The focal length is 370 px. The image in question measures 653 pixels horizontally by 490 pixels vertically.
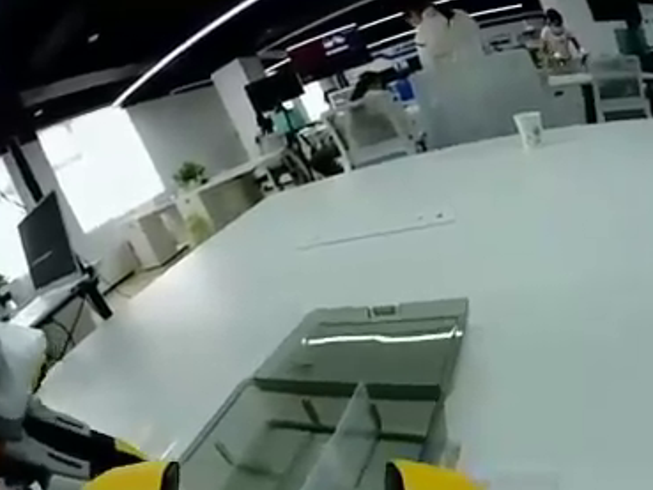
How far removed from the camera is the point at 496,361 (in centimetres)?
26.7

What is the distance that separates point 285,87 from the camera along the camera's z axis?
12.870 feet

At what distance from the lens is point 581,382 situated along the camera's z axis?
0.209m

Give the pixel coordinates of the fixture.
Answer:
[266,478]

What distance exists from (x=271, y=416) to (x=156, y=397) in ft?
0.622

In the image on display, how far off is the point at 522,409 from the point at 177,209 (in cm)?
466.3

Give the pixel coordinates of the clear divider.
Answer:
(331,460)

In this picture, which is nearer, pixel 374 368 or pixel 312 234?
pixel 374 368

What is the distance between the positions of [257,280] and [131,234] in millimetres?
4504

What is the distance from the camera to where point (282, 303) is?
0.507m

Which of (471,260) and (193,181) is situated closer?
(471,260)

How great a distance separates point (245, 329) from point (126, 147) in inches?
214.80

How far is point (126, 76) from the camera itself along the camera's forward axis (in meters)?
4.207

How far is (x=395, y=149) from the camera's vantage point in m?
2.215

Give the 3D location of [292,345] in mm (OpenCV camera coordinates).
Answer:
(-31, 95, 342)

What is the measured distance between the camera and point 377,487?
0.653 feet

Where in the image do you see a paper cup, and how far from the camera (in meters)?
(528, 126), 0.761 meters

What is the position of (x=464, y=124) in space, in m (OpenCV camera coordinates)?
(0.479, -0.418, 1.176)

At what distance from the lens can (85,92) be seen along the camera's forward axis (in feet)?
13.471

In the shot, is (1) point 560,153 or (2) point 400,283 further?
(1) point 560,153
